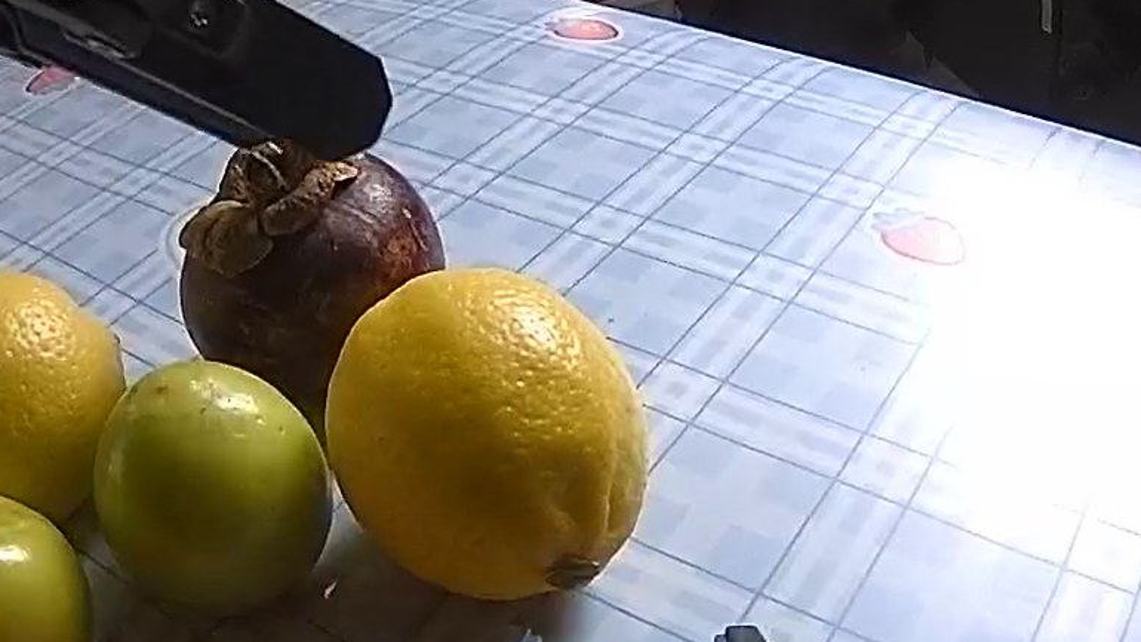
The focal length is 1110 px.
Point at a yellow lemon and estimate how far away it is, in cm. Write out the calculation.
Position in the image: (489, 435)
Edges: (486, 270), (486, 598)
Span in pixels = 598 - 270 = 328 px
Actual span ~ 5.7 cm
Distance from the camera = focal length * actual span / span in pixels = 1110 * 5.7 / 328 = 19.3 cm
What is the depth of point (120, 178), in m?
0.344
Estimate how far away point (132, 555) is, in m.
0.189
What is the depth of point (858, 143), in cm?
33.8
